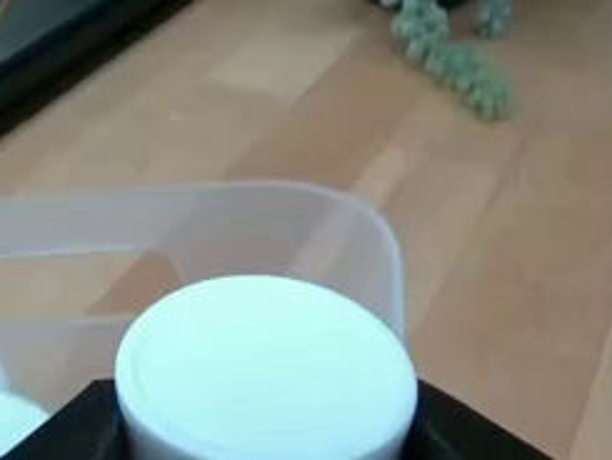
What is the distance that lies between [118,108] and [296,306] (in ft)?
0.870

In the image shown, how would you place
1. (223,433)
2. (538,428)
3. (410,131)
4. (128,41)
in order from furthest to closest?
(128,41) → (410,131) → (538,428) → (223,433)

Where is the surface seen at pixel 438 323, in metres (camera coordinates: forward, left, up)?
(0.249, -0.038, -0.028)

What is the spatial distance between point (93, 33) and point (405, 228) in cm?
18.9

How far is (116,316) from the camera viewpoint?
244 millimetres

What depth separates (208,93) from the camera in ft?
1.195

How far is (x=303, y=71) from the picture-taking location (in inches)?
15.07

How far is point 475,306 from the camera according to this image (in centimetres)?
25.6

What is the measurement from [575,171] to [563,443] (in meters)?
0.132

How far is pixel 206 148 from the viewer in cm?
32.6

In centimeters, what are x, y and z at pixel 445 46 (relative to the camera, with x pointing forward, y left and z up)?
(37.8, -5.9, 8.0)

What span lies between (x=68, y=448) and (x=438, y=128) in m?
0.281

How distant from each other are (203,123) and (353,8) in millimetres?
139

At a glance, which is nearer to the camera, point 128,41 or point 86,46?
point 86,46

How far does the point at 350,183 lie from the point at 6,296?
0.132m

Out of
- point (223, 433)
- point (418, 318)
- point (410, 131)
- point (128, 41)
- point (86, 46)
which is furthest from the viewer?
point (128, 41)

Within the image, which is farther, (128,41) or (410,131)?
(128,41)

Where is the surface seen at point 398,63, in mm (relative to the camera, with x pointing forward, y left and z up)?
(390, -40, 76)

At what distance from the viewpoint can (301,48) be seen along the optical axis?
0.403 m

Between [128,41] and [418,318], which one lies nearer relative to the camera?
[418,318]

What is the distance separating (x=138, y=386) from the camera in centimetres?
9.3

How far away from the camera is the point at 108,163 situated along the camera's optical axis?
1.039ft

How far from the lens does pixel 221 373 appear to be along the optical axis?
0.097 metres
